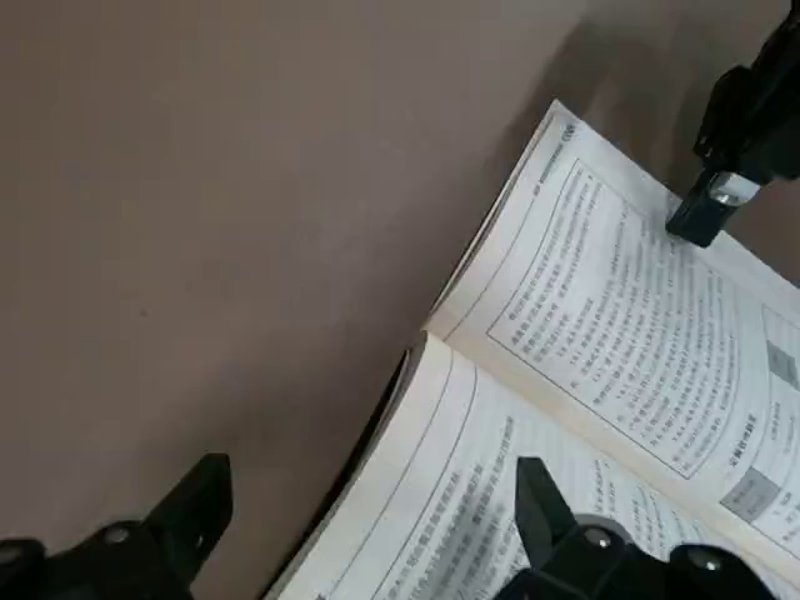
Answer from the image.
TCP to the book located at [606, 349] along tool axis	2.7 in
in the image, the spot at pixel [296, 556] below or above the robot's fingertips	below
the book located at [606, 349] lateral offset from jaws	right by 4.0 in
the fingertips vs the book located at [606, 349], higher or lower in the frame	lower
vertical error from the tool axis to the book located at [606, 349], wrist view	up by 0.9 in
